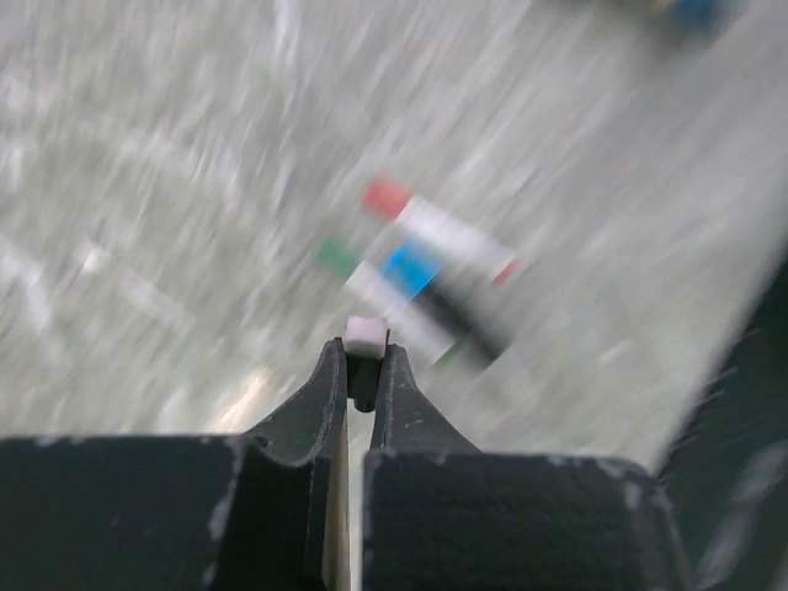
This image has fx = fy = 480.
the blue cap at pixel (x=411, y=267) physical width (mm):
31
the blue cap at pixel (x=411, y=267) depth estimate (mm):
338
